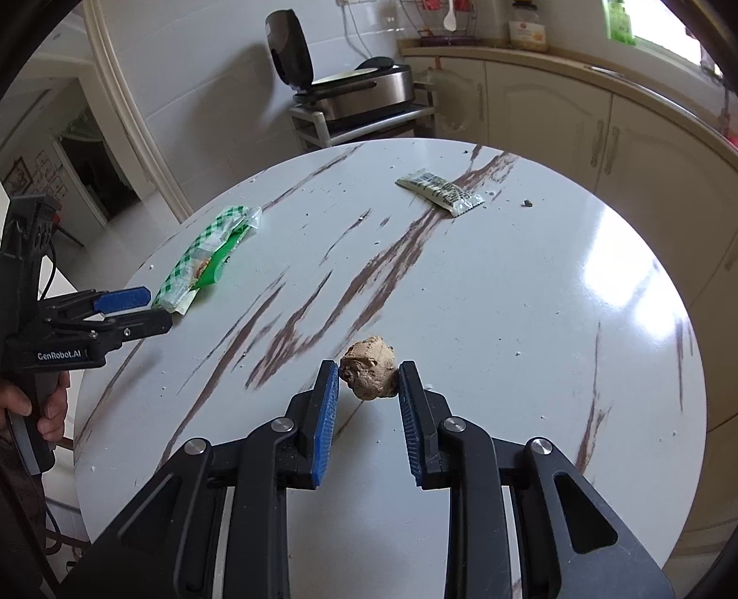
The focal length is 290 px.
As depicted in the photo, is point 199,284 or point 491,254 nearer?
point 491,254

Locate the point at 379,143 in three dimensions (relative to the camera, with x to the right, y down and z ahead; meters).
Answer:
(0.014, -0.199, 0.329)

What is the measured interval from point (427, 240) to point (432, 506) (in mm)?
163

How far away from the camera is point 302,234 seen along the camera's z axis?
0.756 feet

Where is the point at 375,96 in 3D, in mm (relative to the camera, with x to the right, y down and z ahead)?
(20, -581, 678)

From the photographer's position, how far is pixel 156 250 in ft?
0.986

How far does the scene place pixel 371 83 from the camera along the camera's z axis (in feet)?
2.105

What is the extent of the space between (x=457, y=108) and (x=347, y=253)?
37.31 inches

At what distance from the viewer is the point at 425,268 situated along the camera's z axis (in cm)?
18.0

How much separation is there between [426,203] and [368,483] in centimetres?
20.4

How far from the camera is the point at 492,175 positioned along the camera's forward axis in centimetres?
23.6

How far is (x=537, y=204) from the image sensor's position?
201mm

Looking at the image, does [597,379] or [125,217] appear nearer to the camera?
[597,379]

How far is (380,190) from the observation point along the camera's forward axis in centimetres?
25.1

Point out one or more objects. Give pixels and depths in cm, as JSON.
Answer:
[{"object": "small white sachet", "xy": [439, 191], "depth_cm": 22.1}]

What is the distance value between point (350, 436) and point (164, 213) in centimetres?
316.7

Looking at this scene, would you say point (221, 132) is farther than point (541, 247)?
Yes

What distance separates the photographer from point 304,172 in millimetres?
316
